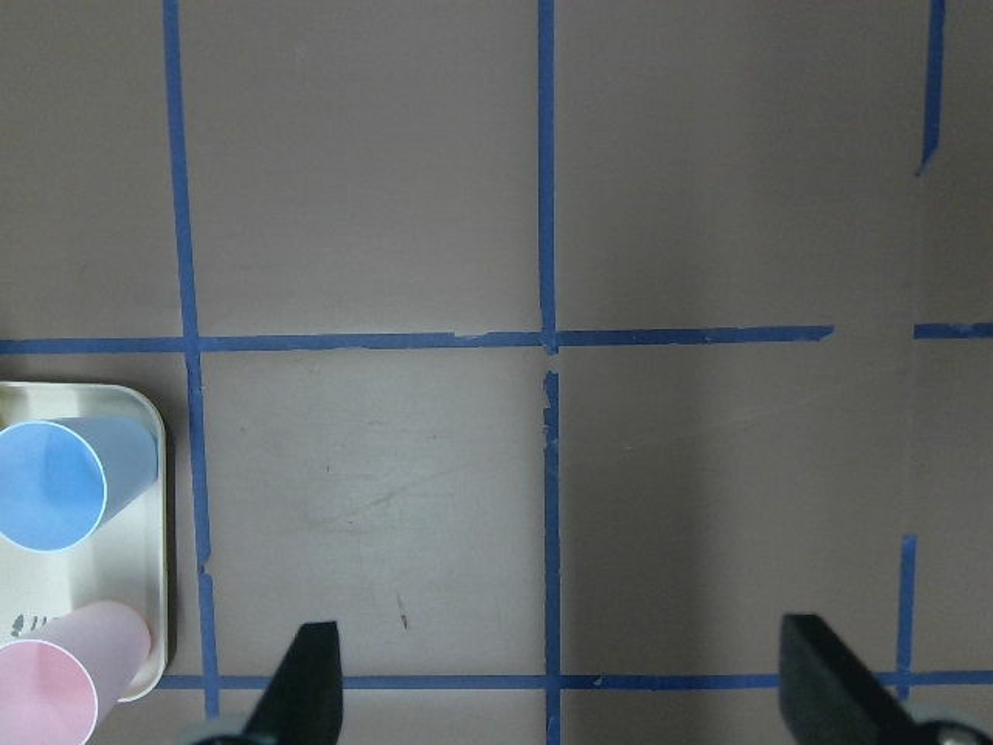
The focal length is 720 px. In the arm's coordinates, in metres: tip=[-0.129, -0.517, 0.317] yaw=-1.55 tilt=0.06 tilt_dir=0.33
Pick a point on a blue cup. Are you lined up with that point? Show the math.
Blue cup: at (70, 472)
Going straight down, the gripper lands at: (532, 432)
Gap right in the image ≈ -0.305 m
Gap up in the image ≈ -0.017 m
Image right, in the arm's axes = (cos(yaw), sin(yaw)) = (cos(-1.55), sin(-1.55)) = (0.021, -1.000)
Image up, in the arm's axes = (-sin(yaw), cos(yaw)) = (1.000, 0.021)
Move = gap right · image right + gap up · image up = -0.305 · (0.021, -1.000) + (-0.017) · (1.000, 0.021) = (-0.023, 0.305) m
Goal = tip + move = (-0.129, -0.517) + (-0.023, 0.305) = (-0.152, -0.212) m
Length of the move = √((-0.023)² + 0.305²) = 0.306 m
Lined up (within 0.02 m)? 0.306 ≥ 0.02, so no
